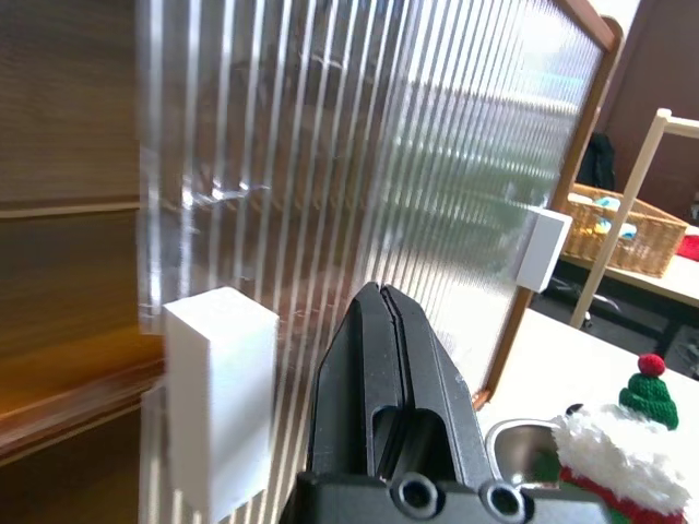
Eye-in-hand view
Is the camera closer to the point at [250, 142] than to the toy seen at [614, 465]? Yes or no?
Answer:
yes
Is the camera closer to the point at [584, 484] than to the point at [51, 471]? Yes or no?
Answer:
no
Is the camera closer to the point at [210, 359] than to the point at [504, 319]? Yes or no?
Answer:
yes
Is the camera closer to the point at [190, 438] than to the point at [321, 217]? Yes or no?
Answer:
yes
